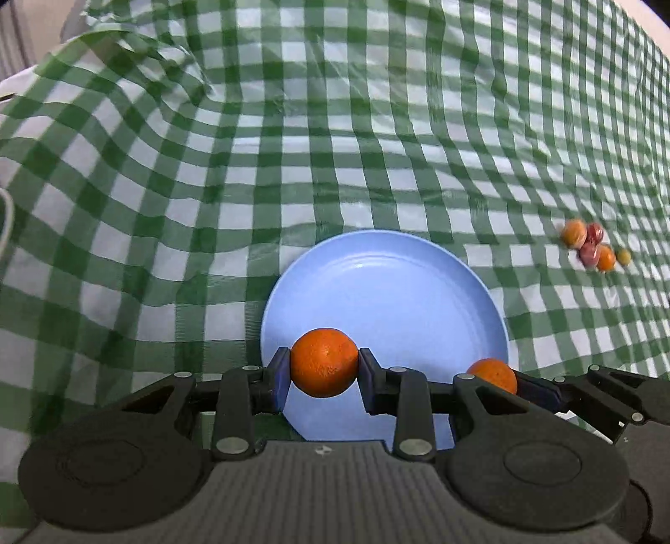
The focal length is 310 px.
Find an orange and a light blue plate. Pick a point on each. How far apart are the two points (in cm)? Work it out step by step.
Orange: pixel (324, 355), depth ≈ 13.4 cm
Light blue plate: pixel (394, 291), depth ≈ 26.5 cm
Gap in the image plane ≈ 6.4 cm
Depth gap = 26.5 - 13.4 = 13.1 cm
Distance = √(gap in the image plane² + depth gap²) = √(6.4² + 13.1²) = 14.6 cm
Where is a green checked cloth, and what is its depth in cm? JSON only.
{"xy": [191, 142], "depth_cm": 33.0}
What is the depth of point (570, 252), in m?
0.326
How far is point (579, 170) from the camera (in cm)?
41.7
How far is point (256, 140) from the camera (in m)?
0.362
